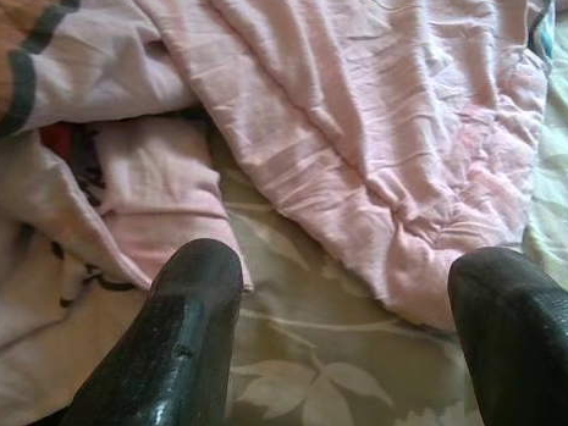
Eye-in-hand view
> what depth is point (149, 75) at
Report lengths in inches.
10.9
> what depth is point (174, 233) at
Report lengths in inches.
10.8
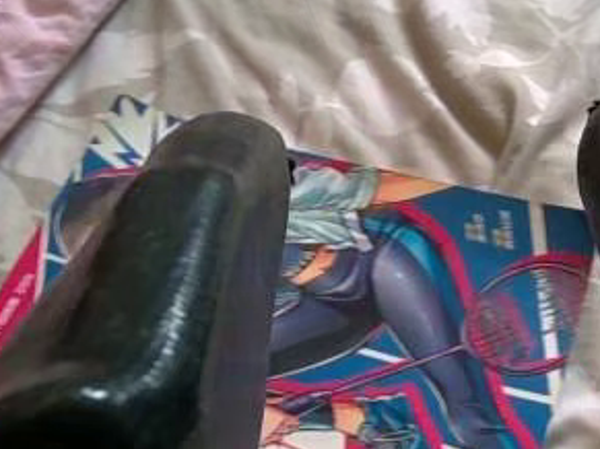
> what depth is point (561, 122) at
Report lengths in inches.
13.9
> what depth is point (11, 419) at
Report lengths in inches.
2.5
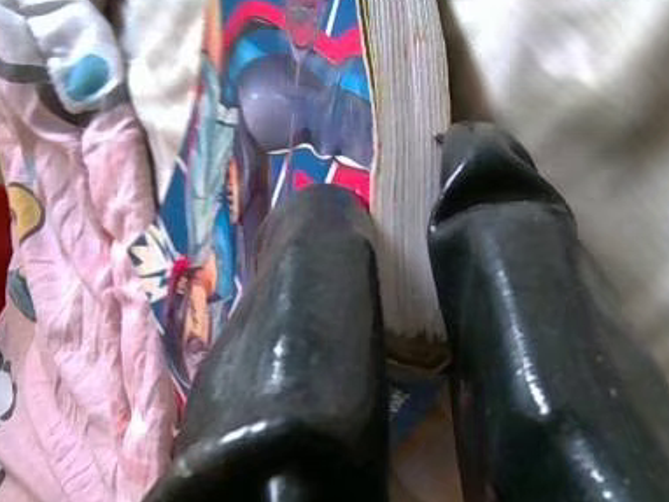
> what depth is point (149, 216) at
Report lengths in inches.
13.0
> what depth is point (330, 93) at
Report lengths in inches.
4.8
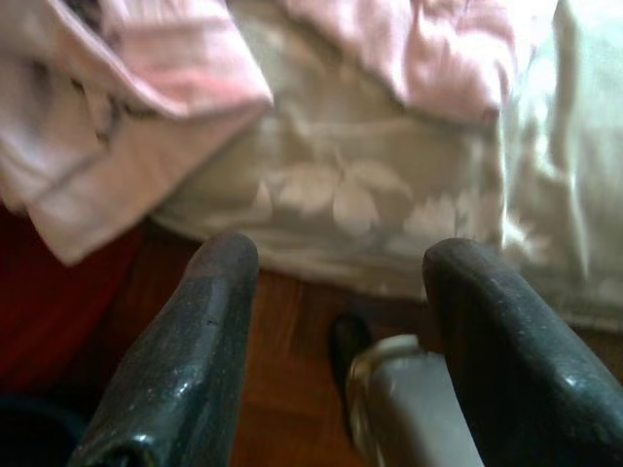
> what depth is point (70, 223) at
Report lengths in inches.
9.6
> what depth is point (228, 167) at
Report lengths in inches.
10.1
